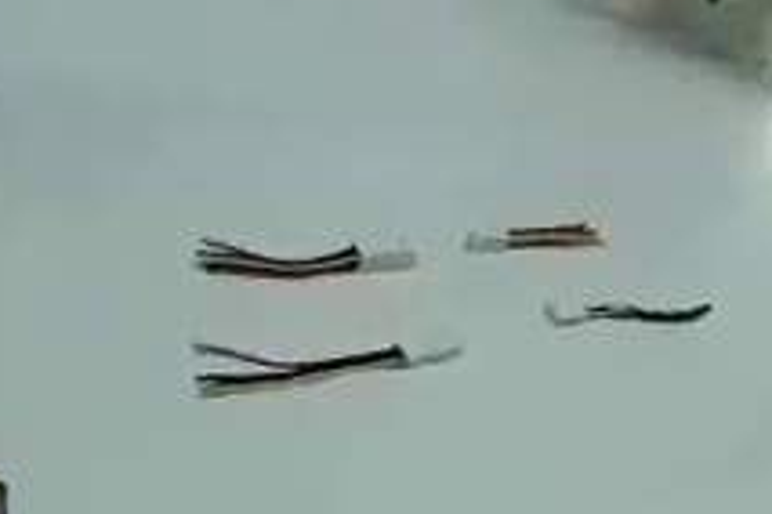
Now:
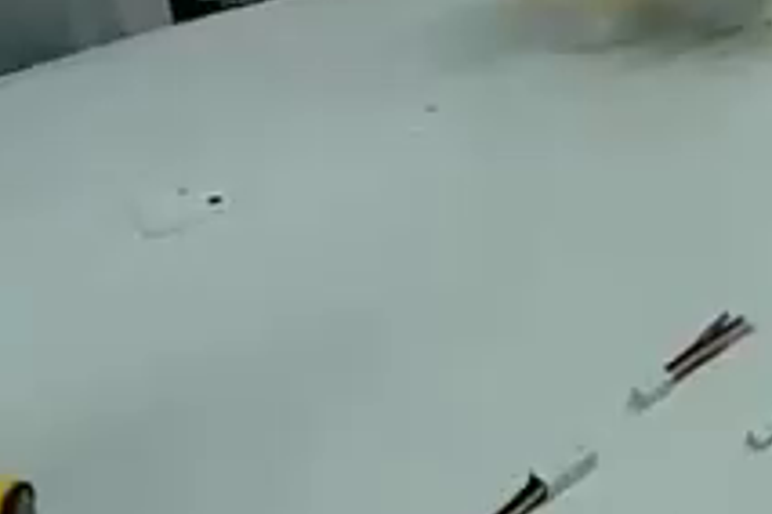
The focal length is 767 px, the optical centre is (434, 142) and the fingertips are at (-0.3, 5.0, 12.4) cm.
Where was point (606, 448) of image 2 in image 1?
[427, 258]
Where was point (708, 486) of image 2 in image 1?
[493, 323]
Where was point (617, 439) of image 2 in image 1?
[439, 258]
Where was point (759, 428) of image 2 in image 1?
[562, 309]
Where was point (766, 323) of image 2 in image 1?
[615, 247]
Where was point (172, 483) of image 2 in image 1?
[67, 148]
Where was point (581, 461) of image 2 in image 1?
[400, 253]
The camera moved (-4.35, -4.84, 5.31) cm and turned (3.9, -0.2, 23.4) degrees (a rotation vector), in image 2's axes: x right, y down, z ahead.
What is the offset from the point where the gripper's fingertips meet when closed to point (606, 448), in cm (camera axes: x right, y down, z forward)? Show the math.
Match in image 1: (427, 258)
Lens distortion: too large to triangulate
Depth by eye ≈ 27.7 cm
Right of the camera ≈ 6.7 cm
Down from the camera ≈ 12.0 cm
From the fingertips = (right, down, depth) − fingertips = (6.7, 12.0, 27.7) − (-0.3, 5.0, 12.4) = (7.0, 7.0, 15.3) cm
Is that point where the fingertips would close? no
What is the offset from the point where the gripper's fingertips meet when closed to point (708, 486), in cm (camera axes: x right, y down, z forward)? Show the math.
Match in image 1: (493, 323)
Lens distortion: too large to triangulate
Depth by eye ≈ 24.9 cm
Right of the camera ≈ 10.1 cm
Down from the camera ≈ 12.7 cm
From the fingertips = (right, down, depth) − fingertips = (10.1, 12.7, 24.9) − (-0.3, 5.0, 12.4) = (10.4, 7.7, 12.5) cm
Is that point where the fingertips would close? no
